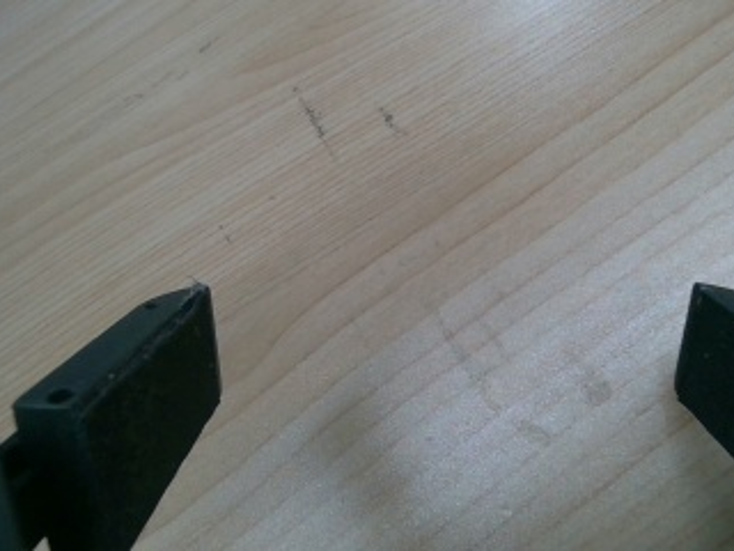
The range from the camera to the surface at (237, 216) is 0.17 meters.
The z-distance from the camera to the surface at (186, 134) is 0.19 meters.
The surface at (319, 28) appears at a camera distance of 0.19 meters.
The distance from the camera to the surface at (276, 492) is 0.13 meters.
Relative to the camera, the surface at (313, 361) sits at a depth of 0.14 meters.
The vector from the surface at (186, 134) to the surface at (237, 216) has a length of 0.05 meters.
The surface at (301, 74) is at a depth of 0.19 meters.
